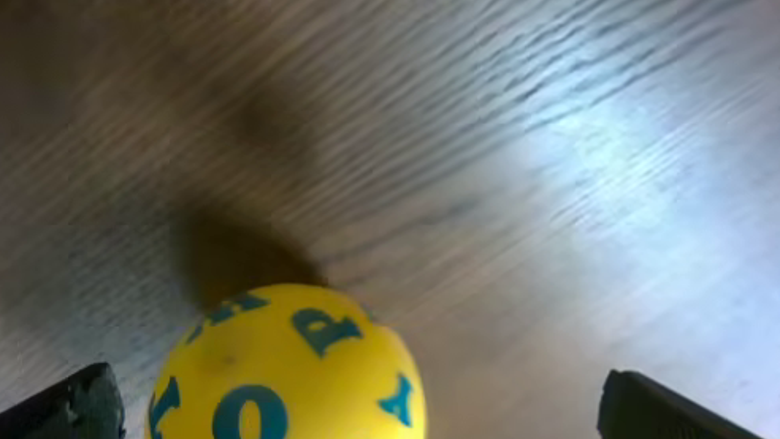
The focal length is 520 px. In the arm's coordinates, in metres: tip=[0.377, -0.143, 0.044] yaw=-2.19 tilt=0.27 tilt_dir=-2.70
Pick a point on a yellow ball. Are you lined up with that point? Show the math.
Yellow ball: pixel (286, 411)
Where the gripper would land: (352, 339)
Offset right in the image ≈ -0.014 m
Offset up in the image ≈ -0.004 m
Image right, in the arm's axes = (cos(yaw), sin(yaw)) = (cos(-2.19), sin(-2.19)) = (-0.580, -0.814)
Image up, in the arm's axes = (-sin(yaw), cos(yaw)) = (0.814, -0.580)
Move = offset right × image right + offset up × image up = -0.014 × (-0.580, -0.814) + (-0.004) × (0.814, -0.580) = (0.005, 0.014) m
Target = tip + move = (0.377, -0.143) + (0.005, 0.014) = (0.382, -0.129) m
Distance to move = √(0.005² + 0.014²) = 0.015 m
Lined up (within 0.02 m)? 0.015 < 0.02, so yes
